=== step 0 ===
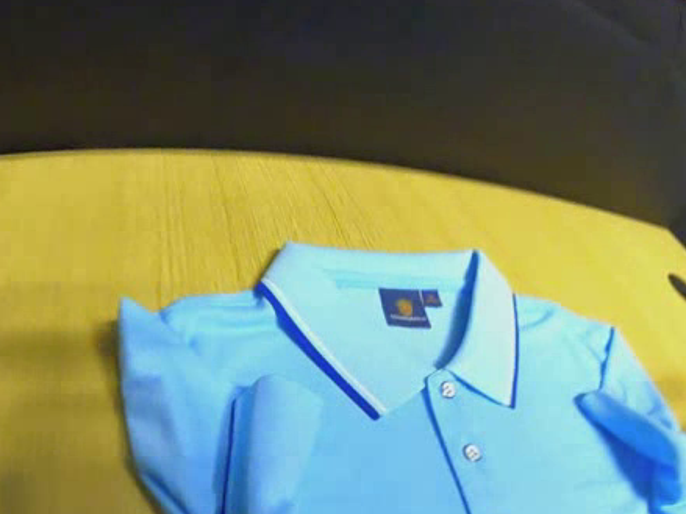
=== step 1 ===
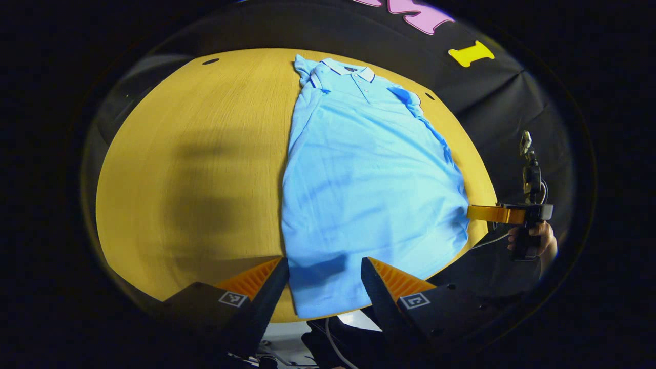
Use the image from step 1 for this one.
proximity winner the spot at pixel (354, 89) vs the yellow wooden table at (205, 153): The yellow wooden table at (205, 153).
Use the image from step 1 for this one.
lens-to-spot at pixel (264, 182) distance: 16.5 cm.
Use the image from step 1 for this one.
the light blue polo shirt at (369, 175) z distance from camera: 20.5 cm.
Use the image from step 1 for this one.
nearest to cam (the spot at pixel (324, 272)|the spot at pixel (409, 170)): The spot at pixel (324, 272).
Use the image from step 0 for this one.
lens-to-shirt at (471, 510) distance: 19.3 cm.
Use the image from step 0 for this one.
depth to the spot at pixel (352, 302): 27.5 cm.
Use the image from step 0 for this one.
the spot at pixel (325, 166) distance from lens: 40.4 cm.
